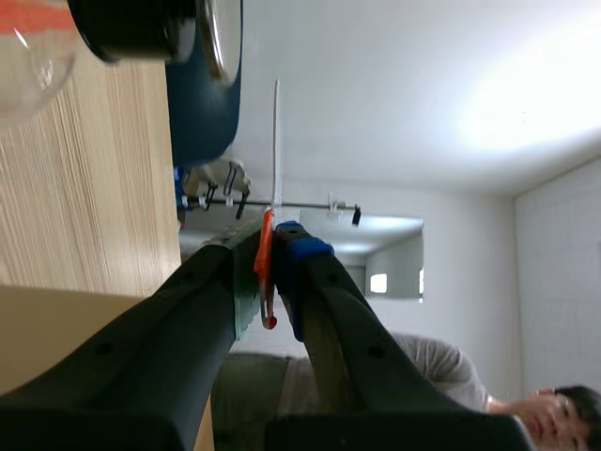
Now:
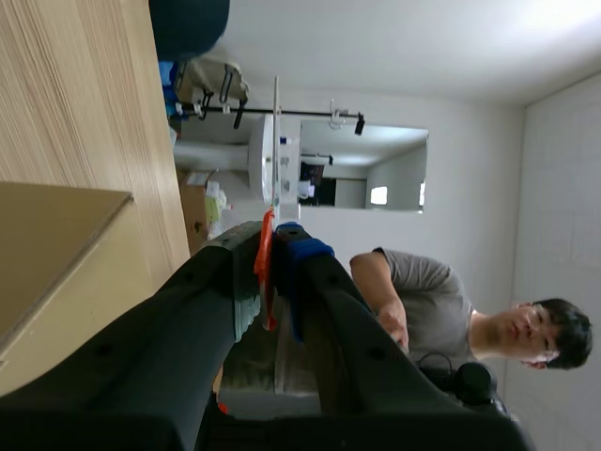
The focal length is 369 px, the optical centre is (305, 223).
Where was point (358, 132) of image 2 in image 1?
[355, 223]
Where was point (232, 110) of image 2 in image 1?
[235, 202]
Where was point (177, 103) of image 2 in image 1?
[183, 196]
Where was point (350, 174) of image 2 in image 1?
[349, 262]
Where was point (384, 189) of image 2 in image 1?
[384, 276]
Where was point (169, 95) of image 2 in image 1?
[177, 188]
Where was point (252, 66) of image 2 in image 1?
[255, 162]
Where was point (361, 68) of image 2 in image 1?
[356, 164]
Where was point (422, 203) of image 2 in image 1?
[421, 291]
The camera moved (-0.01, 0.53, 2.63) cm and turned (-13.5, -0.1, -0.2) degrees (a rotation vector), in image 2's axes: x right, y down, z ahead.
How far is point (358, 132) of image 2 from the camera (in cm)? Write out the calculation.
Same point in image 1: (355, 223)
Lens distortion: small
Corrected for the turn = (355, 223) rotated by (13.5, 0.1, 0.2) degrees = (357, 135)
Parallax in y = 135 - 132 = 3 px, too small to triangulate
Estimated depth ~ 171.5 cm
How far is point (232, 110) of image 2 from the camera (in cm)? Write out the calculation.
Same point in image 1: (235, 202)
Lens distortion: small
Corrected for the turn = (235, 202) rotated by (13.5, 0.1, 0.2) degrees = (233, 112)
Parallax in y = 112 - 110 = 2 px, too small to triangulate
Estimated depth ~ 167.9 cm
